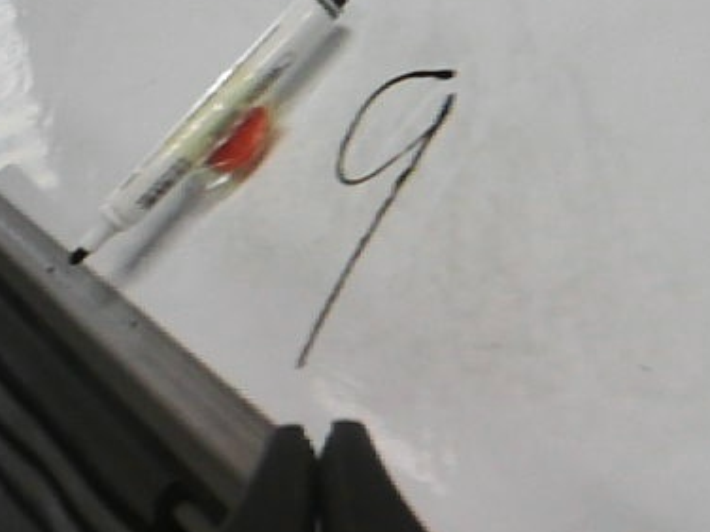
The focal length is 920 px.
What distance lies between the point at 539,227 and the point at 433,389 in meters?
0.056

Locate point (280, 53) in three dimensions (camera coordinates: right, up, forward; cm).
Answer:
(-2.7, 7.7, 33.2)

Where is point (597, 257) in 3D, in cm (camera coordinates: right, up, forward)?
(6.6, 0.2, 25.4)

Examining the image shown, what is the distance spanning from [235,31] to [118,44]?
7.7 cm

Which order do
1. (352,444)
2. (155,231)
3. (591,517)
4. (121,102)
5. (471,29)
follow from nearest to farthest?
(352,444)
(591,517)
(471,29)
(155,231)
(121,102)

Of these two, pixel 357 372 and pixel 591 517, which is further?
pixel 357 372

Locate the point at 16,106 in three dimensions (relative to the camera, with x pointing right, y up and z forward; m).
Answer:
(-0.171, 0.080, 0.459)

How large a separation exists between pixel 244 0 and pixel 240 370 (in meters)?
0.168

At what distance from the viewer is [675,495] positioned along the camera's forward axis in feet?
0.722

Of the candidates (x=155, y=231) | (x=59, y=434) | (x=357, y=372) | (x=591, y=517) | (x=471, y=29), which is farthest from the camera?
(x=59, y=434)

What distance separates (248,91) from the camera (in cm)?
33.3

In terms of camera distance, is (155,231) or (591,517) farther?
(155,231)

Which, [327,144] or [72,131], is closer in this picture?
[327,144]

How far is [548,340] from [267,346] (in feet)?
0.314

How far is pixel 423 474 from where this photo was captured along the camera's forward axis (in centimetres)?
25.4

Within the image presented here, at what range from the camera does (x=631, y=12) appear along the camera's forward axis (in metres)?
0.281

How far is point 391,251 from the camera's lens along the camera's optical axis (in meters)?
0.291

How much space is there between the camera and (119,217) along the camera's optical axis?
1.100 ft

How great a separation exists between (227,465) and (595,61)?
0.165 meters

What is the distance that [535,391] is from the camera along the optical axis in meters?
0.248

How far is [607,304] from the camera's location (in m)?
0.247

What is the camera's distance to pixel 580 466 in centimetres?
23.3

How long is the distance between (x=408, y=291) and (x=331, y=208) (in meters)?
0.048
